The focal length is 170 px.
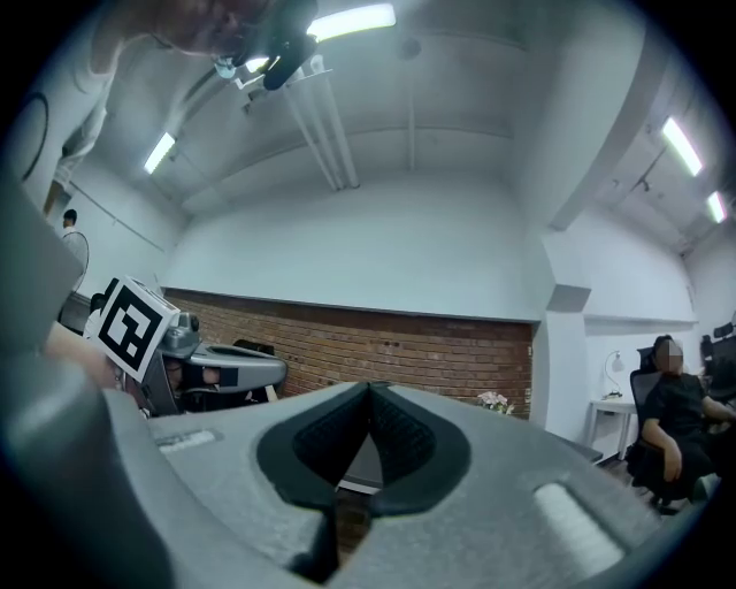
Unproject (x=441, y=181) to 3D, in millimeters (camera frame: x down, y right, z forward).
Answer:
(-1249, 800, 1636)

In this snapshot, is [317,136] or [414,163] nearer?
[317,136]

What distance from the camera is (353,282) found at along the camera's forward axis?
136.3cm

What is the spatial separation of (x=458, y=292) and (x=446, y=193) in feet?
3.602

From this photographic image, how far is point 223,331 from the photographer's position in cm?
161.1

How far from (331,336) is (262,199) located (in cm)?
231.3

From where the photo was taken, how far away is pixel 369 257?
142.5cm

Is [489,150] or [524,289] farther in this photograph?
[489,150]

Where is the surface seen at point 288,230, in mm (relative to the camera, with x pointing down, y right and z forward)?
(-705, -888, 1757)

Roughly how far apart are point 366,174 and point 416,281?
1.557m

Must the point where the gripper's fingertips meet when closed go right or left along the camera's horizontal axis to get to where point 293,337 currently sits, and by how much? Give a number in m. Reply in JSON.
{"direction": "left", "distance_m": 0.647}

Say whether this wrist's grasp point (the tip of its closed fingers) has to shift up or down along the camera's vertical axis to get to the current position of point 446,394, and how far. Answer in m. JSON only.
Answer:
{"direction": "down", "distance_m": 0.644}

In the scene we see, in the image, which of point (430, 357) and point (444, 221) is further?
point (444, 221)

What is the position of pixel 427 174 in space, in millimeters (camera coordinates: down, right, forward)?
(-1383, 676, 1711)

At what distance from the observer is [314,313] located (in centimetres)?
148.0

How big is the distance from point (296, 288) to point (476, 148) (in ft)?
7.859

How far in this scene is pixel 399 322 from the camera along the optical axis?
1315 millimetres

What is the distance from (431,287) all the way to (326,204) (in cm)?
145.9

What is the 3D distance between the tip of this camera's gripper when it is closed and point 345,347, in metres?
1.279

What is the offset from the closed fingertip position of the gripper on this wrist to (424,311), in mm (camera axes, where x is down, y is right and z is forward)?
(64, 401, 1068)

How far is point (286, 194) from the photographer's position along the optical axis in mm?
2054

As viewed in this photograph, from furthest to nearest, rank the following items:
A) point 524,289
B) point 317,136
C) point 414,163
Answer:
point 414,163 → point 317,136 → point 524,289

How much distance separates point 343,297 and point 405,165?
1752mm

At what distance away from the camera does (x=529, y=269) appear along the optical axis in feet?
3.633

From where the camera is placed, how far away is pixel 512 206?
4.464 ft

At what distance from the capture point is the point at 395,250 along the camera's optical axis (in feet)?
4.611

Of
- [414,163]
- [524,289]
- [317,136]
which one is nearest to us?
[524,289]
